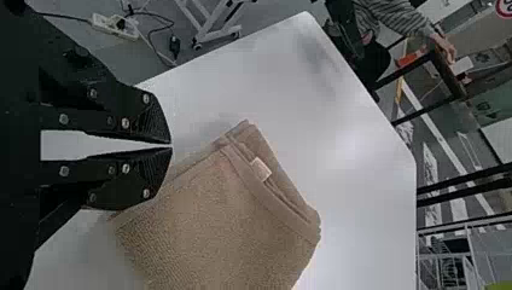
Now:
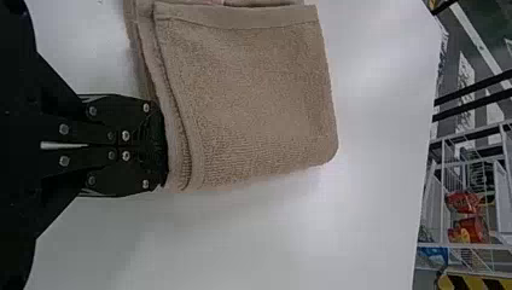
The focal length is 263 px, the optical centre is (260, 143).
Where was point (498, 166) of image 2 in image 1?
[466, 261]
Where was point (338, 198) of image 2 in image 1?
out of view
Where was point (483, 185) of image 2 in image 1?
[455, 278]
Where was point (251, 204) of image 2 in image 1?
out of view
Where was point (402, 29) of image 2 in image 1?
[388, 168]
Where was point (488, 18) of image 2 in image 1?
[442, 114]
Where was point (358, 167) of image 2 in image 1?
out of view
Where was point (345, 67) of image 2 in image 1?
[351, 218]
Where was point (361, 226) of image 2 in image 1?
out of view
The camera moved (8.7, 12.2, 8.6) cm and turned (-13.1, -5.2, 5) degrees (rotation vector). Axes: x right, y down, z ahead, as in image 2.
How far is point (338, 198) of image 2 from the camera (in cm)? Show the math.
Match in image 1: out of view, so can't triangulate
Depth ≈ 29.6 cm
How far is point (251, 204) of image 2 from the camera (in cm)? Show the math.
Match in image 1: out of view, so can't triangulate
Depth ≈ 23.3 cm
